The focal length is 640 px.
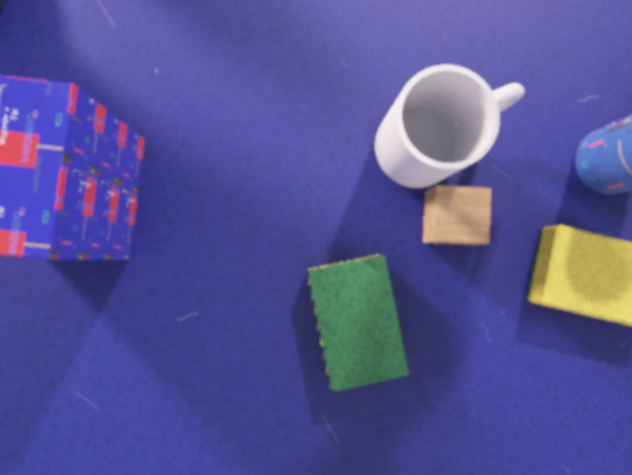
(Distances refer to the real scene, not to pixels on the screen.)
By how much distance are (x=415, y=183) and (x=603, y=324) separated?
7.59 inches

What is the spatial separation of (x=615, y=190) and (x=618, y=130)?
59 millimetres

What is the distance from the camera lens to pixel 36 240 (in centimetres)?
34.0

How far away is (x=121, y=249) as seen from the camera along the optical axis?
0.473 meters

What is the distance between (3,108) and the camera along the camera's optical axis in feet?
1.121

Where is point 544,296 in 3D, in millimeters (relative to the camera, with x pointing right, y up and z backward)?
(170, -44, -474)

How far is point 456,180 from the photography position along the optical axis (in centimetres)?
51.1

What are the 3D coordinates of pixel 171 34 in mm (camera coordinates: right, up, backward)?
(-114, 160, -508)

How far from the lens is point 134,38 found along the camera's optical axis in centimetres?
50.7

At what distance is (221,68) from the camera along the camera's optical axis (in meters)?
0.508

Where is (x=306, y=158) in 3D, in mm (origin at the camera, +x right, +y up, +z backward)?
(-7, 63, -508)

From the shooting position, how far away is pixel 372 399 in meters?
0.503

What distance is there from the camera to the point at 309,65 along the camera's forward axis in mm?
510

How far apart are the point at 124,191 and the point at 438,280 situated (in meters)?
0.246

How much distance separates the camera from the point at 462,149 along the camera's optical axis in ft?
1.580
